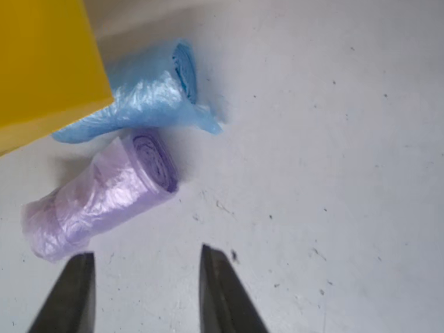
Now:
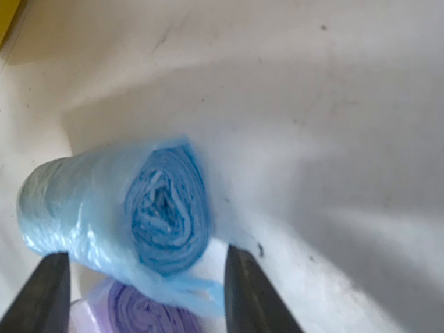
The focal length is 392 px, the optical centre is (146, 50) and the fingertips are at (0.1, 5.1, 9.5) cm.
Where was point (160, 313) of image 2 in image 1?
[154, 156]
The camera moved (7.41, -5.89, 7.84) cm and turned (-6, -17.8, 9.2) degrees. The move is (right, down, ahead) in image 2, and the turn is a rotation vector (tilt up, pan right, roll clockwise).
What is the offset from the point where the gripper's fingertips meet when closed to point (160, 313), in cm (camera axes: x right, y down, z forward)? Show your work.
Match in image 1: (154, 156)
Lens distortion: small
Without the rotation = (154, 156) rotated by (6, 17.8, -9.2) degrees = (293, 105)
Shift in y = 105 − 313 = -208 px
Pixels from centre = 105 − 50 = 55 px
Depth = (focal length × move down − pixels from centre × move ahead) / shift = (392 × (-5.89) − 55 × 7.84) / (-208) = (-2308.88 − 431.2) / (-208) = -2740.08 / (-208) = 13.2 cm
Right of the camera ≈ 0.5 cm
Down from the camera ≈ 8.3 cm
Offset = (right, down, depth) − fingertips = (0.5, 8.3, 13.2) − (0.1, 5.1, 9.5) = (0.4, 3.2, 3.7) cm
If I closed now, would that point be between the fingertips? no
